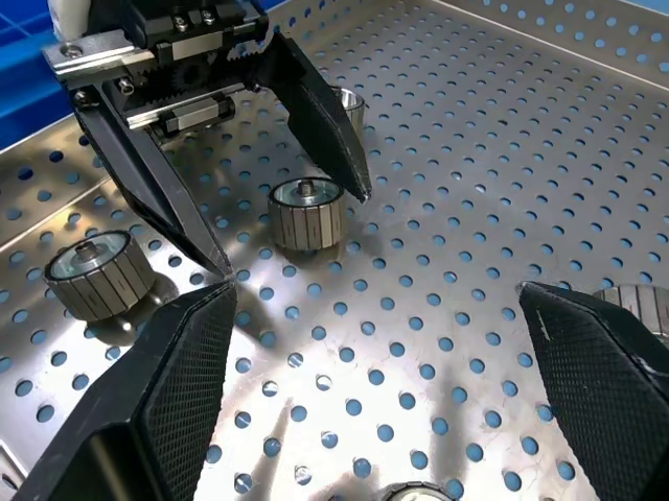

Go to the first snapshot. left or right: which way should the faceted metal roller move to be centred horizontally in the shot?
Right
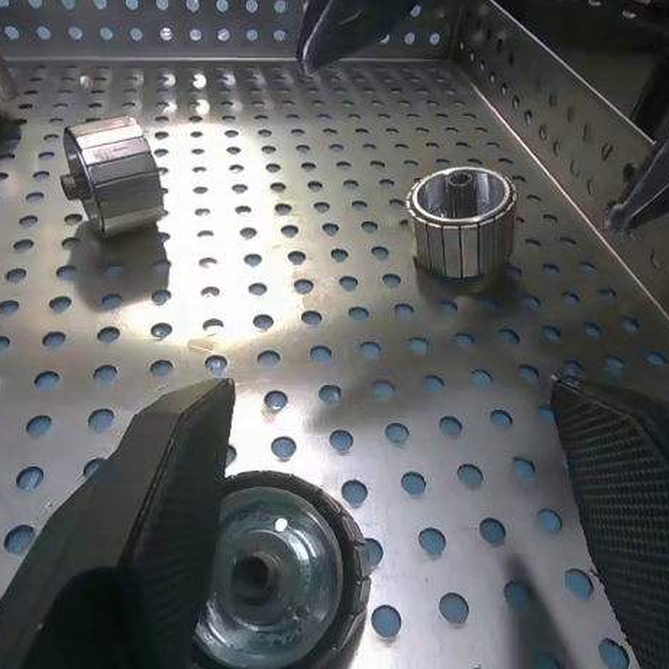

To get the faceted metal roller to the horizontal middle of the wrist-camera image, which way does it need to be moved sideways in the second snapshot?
Left
